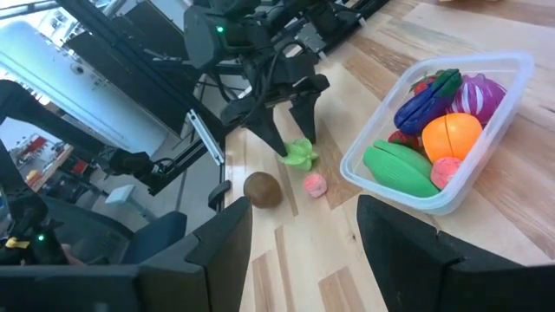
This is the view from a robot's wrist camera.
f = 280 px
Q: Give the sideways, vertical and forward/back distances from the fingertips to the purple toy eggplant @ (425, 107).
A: Roughly 13 cm to the right, 1 cm up and 18 cm forward.
